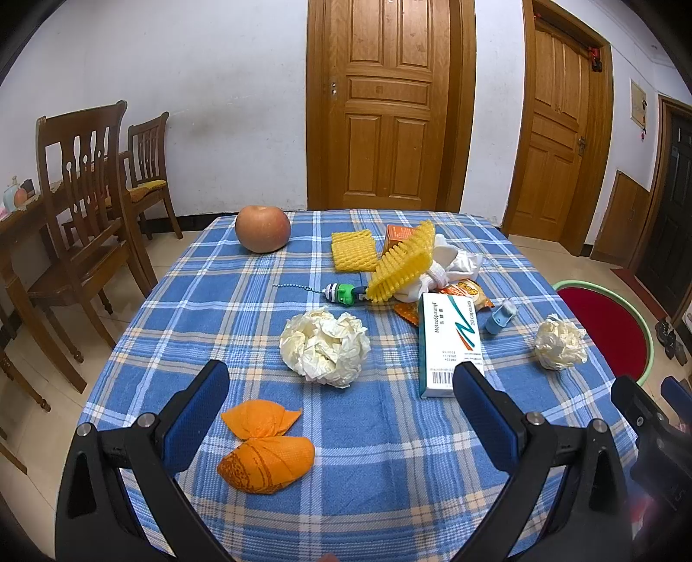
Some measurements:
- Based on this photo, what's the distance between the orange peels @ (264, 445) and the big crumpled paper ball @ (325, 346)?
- 77 mm.
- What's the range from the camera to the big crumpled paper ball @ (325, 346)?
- 174 mm.
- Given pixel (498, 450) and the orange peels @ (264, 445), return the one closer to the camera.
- Pixel (498, 450).
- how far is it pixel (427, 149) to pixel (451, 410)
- 1770 mm.
